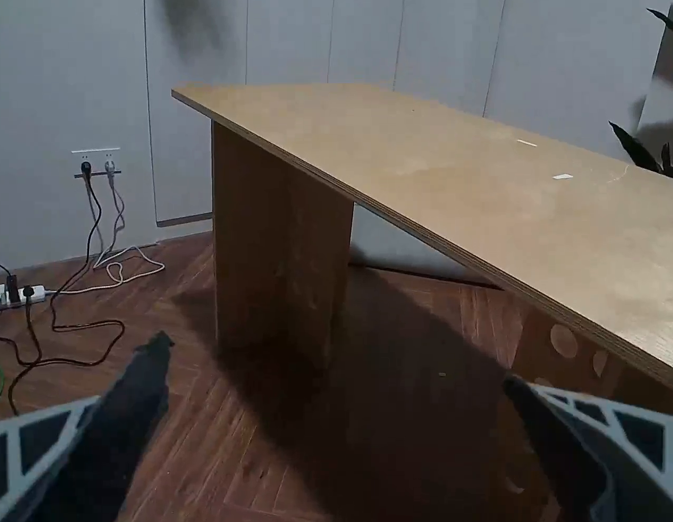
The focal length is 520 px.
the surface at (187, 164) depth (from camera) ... 2100 millimeters
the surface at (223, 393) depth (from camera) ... 1391 millimeters
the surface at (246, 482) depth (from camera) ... 1137 millimeters
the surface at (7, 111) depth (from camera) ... 1630 millimeters
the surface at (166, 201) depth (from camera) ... 2122 millimeters
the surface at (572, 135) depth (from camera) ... 2003 millimeters
